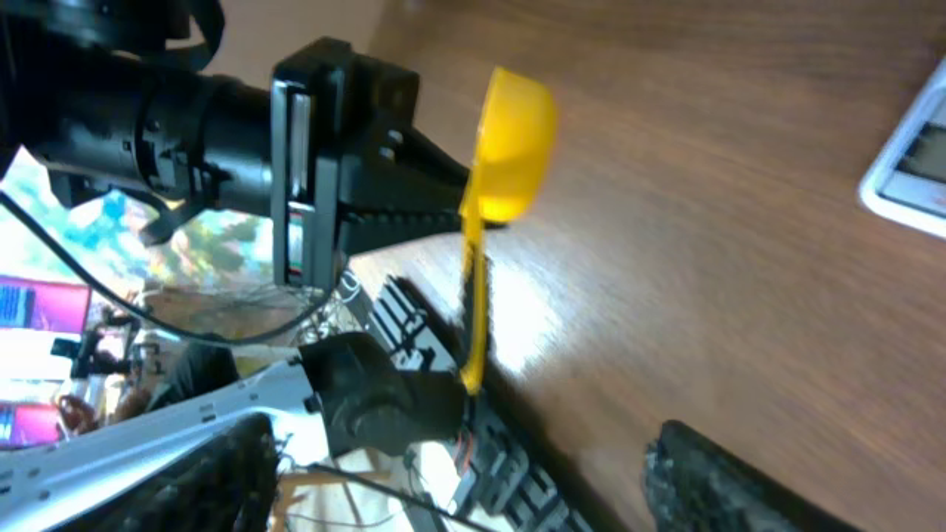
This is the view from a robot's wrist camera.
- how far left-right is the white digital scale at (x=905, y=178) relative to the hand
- 21.7 cm to the right.
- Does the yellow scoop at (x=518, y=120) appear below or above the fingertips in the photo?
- Above.
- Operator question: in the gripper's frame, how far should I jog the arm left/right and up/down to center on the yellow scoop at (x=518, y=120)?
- 1.9 cm to the right; 4.4 cm up.
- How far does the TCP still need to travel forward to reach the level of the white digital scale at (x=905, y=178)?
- 16.4 cm.
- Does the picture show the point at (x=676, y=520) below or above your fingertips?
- Below.
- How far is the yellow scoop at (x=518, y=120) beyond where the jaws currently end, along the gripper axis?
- 12.5 cm.
